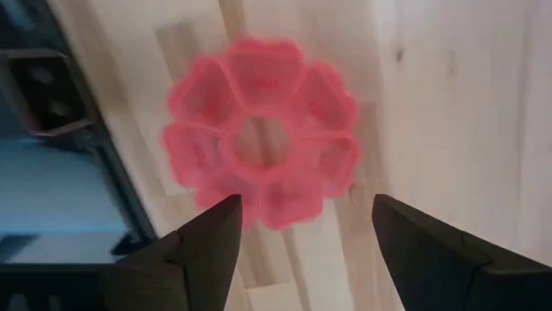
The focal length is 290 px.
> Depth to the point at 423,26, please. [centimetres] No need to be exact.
Roughly 17 cm.
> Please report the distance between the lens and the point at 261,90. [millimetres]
Roughly 169 mm.
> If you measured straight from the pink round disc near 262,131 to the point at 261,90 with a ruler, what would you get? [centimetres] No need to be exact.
Roughly 4 cm.
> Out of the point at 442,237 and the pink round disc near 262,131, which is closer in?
The point at 442,237.
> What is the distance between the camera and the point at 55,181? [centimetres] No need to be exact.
Roughly 22 cm.
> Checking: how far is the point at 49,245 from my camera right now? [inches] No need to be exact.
Roughly 10 in.
